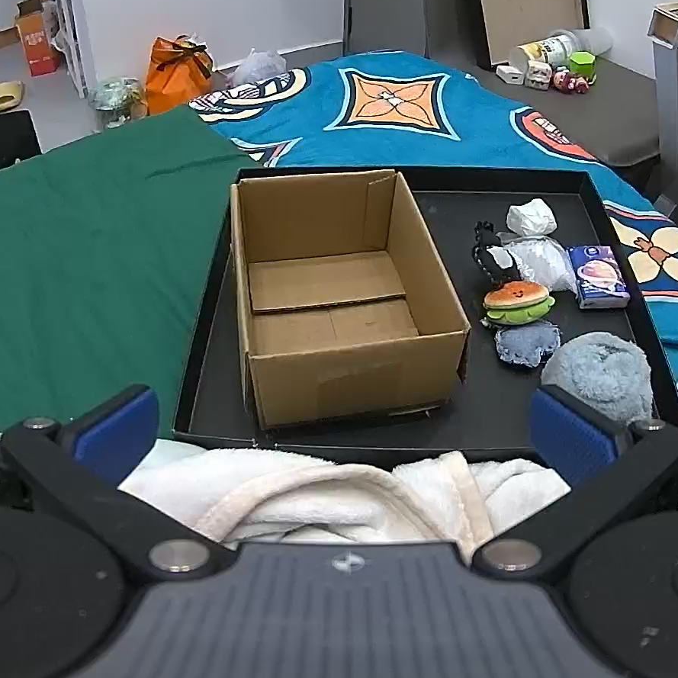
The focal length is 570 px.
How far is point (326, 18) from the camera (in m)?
1.953
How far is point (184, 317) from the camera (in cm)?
53.0
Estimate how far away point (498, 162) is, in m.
0.724
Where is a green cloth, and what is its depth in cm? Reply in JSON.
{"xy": [45, 287], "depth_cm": 55.8}
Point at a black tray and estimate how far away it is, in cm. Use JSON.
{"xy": [486, 421], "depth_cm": 44.1}
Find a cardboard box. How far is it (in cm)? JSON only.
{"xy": [350, 311], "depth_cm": 51.6}
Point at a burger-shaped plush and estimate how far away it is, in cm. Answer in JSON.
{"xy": [515, 304], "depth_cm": 48.2}
